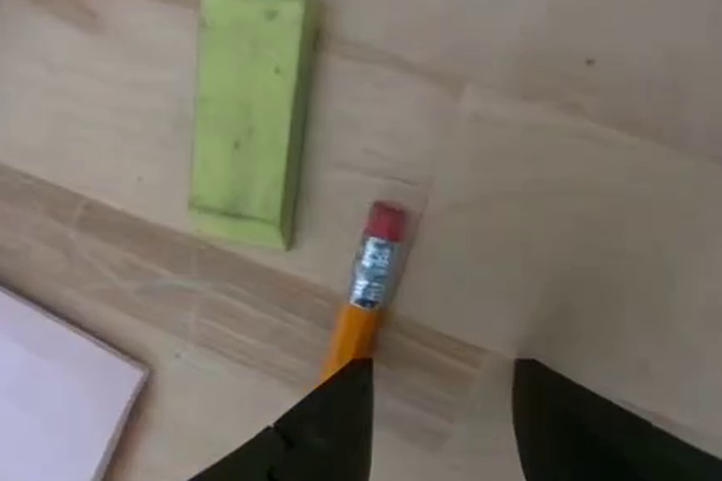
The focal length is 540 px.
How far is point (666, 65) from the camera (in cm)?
8.5
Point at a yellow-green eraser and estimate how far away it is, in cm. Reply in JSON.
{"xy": [251, 116], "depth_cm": 9.6}
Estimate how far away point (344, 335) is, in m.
0.107
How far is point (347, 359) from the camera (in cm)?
10.8
